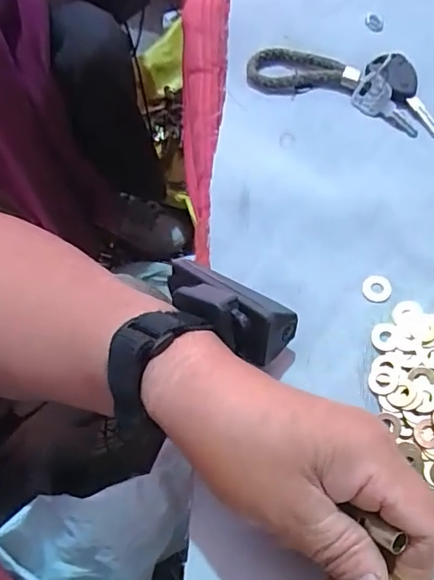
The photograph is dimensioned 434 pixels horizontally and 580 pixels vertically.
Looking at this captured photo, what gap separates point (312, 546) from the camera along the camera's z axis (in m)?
0.169

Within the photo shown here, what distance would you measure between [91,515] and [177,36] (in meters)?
1.056

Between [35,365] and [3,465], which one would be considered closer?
[35,365]

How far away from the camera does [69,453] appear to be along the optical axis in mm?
350

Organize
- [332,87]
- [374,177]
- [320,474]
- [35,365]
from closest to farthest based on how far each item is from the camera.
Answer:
[320,474] < [35,365] < [374,177] < [332,87]

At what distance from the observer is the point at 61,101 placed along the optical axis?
2.684 ft

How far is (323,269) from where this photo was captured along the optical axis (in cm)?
29.3

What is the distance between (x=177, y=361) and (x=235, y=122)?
0.209m

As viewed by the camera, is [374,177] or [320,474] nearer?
[320,474]

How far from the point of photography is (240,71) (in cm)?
38.7

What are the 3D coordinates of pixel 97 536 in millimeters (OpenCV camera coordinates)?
(-82, 175, 329)

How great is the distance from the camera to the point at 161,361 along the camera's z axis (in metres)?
0.213

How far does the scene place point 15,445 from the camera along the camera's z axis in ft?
1.108

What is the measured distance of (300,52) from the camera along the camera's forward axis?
0.376 meters

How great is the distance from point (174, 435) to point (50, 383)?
9.1 centimetres

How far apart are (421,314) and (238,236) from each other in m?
0.121

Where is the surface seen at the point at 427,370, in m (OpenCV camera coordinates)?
(0.118, 0.046, 0.247)

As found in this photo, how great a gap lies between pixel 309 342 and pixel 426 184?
0.136 meters

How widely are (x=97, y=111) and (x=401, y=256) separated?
645 millimetres

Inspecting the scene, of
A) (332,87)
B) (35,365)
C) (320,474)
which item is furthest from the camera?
(332,87)

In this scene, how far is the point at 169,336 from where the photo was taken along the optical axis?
0.219m

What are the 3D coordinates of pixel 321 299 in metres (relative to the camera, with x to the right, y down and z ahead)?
(0.065, 0.008, 0.285)

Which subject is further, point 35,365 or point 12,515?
point 12,515
